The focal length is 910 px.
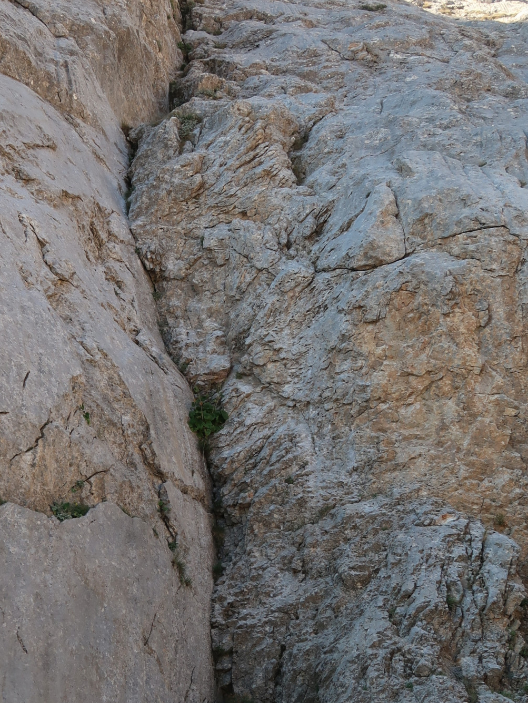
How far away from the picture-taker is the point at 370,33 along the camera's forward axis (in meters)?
25.5

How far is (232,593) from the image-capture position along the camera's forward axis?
48.1ft

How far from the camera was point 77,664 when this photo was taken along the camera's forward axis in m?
10.5

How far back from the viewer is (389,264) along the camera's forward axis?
16839 mm

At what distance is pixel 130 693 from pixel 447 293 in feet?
28.8

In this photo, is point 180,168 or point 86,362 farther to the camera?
point 180,168

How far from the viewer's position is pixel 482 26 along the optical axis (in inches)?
1091

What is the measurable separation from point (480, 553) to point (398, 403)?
10.2 ft

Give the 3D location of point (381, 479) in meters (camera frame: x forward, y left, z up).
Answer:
(14.90, -1.94, -2.12)

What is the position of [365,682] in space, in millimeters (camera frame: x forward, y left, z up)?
(12308, -1418, -4619)

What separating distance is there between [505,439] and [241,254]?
6.50 m

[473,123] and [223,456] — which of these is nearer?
[223,456]

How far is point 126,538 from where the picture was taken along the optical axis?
12508 mm

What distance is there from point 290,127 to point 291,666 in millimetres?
12139

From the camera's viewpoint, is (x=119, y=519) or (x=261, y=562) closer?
(x=119, y=519)

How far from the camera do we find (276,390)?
16.6 m

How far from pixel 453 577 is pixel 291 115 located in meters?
11.8

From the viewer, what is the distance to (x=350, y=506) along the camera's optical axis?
14675 millimetres

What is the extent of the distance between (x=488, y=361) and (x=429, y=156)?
5.17 m

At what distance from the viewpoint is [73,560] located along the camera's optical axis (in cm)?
1115

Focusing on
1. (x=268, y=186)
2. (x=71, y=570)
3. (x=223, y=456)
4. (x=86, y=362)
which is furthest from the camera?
(x=268, y=186)

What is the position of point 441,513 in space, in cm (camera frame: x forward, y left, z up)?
(1427, -280, -256)

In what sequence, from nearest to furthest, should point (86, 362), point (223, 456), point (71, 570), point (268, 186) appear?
point (71, 570), point (86, 362), point (223, 456), point (268, 186)
